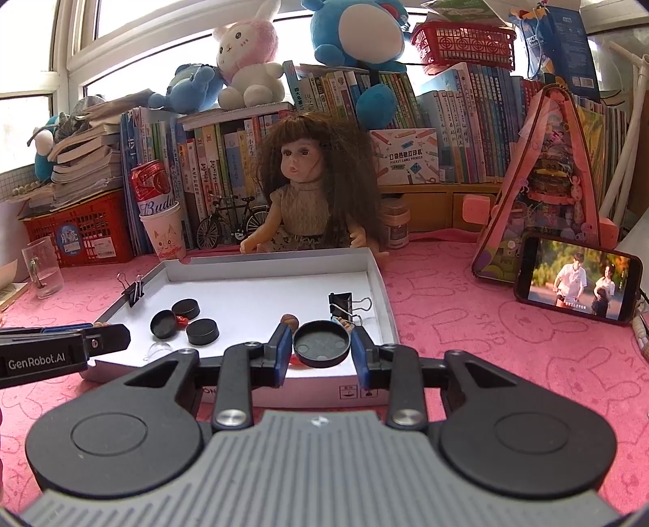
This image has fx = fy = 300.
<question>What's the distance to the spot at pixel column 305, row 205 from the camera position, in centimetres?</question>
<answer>Estimated at 43.9 centimetres.</answer>
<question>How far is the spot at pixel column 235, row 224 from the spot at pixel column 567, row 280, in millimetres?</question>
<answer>Around 533 millimetres, point to point.</answer>
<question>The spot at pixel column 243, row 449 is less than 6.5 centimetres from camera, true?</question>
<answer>Yes.</answer>
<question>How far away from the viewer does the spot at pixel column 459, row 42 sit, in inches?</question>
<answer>Close to 16.5 inches.</answer>
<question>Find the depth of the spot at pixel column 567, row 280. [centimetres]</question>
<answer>25.6 centimetres or so.</answer>
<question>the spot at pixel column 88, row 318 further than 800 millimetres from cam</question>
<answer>No.</answer>
